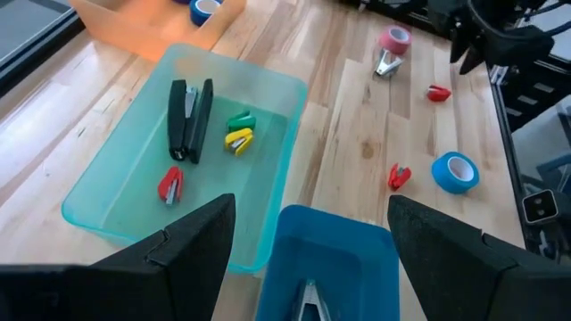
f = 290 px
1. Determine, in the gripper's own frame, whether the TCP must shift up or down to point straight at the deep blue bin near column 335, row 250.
down
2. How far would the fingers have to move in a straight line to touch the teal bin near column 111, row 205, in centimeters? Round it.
~29 centimeters
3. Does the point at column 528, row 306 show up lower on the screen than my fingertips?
yes
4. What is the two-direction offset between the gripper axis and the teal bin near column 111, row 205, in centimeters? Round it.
left by 21 centimeters / down by 10 centimeters
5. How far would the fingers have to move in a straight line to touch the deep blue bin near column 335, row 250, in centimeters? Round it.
~26 centimeters
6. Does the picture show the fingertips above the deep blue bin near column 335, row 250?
yes
